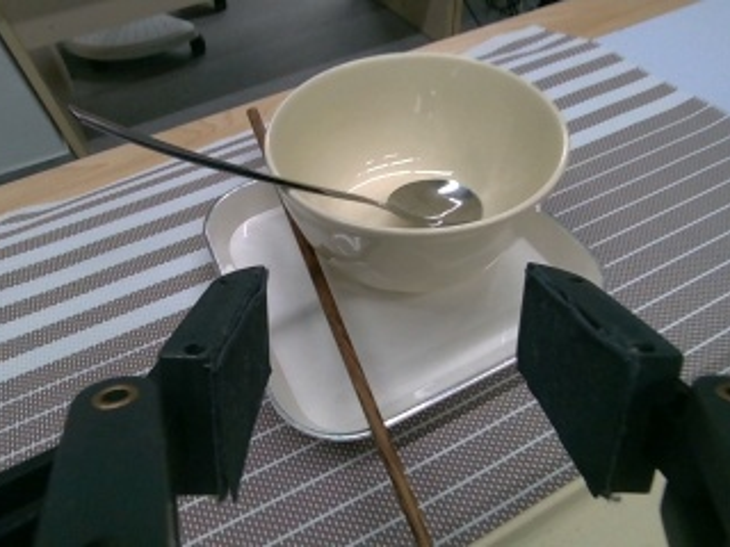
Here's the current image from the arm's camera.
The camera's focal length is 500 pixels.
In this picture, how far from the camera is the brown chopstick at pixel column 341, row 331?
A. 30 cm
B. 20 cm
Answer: B
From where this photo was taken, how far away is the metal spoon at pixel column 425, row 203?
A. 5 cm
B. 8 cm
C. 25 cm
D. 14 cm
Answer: C
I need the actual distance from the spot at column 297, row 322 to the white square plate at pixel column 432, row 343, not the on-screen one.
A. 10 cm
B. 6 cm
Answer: B
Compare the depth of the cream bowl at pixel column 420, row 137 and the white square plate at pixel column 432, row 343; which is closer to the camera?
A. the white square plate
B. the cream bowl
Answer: A
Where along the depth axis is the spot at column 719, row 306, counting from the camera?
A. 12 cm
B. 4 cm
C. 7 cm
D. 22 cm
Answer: D
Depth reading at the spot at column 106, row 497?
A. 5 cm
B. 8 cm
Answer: A
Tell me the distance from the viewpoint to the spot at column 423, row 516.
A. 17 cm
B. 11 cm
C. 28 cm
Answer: A
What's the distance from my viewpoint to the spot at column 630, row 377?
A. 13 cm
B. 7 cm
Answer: B
